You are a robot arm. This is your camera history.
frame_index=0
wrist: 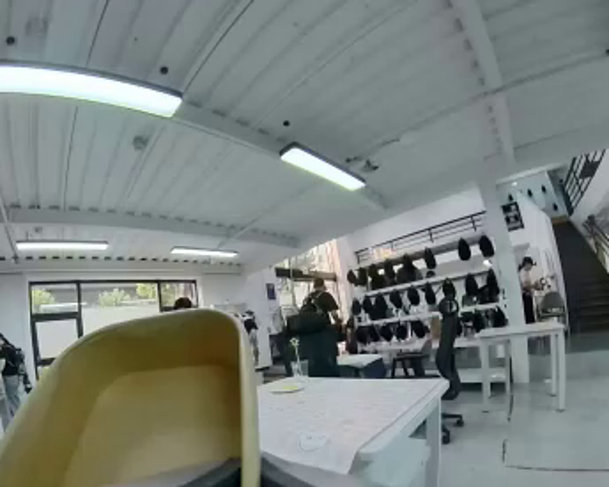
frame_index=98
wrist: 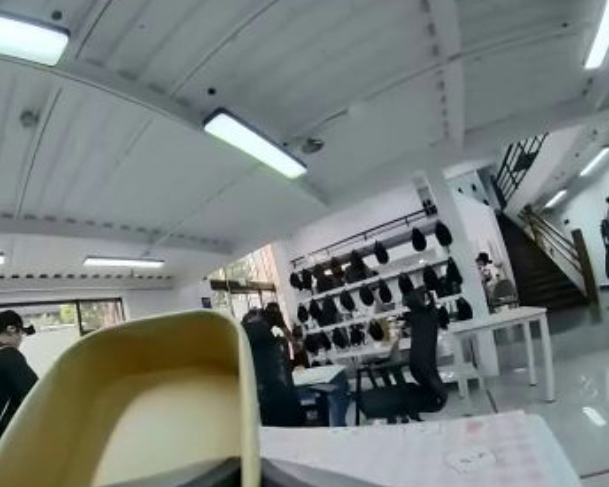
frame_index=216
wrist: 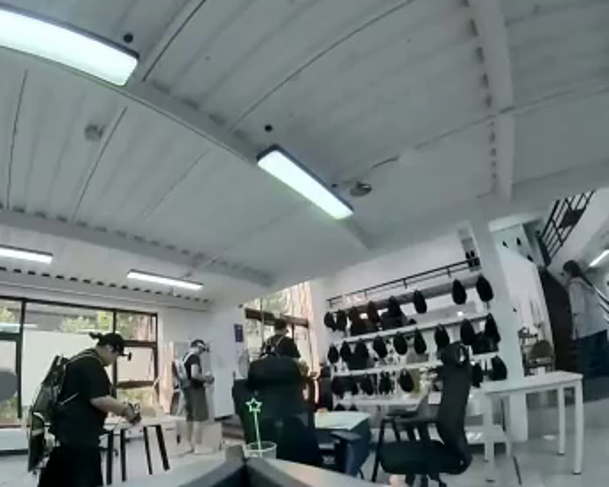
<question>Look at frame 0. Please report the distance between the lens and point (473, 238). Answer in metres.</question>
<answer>3.28 m</answer>
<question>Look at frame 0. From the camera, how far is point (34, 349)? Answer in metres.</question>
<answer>3.09 m</answer>
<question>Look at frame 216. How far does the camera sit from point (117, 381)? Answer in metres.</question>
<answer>3.90 m</answer>
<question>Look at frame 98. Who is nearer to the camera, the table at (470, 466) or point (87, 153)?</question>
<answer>the table at (470, 466)</answer>
